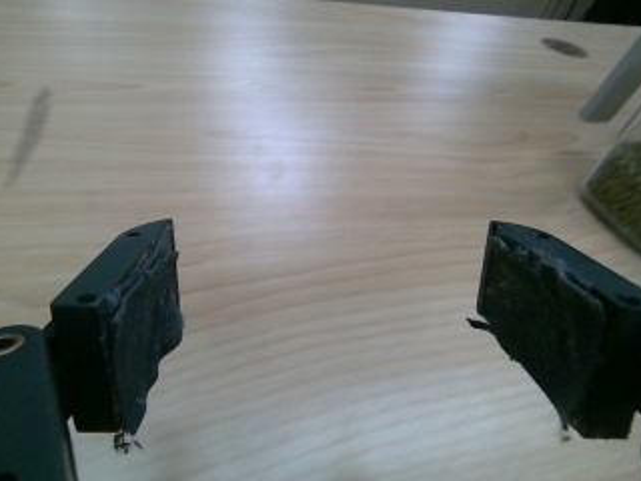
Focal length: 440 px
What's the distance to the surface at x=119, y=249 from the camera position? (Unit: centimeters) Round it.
8

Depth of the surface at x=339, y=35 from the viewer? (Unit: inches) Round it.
15

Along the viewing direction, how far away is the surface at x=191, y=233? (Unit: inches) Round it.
7

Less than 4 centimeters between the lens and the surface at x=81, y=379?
no

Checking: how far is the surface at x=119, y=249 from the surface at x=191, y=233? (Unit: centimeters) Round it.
10

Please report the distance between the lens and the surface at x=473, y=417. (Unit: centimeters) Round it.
15

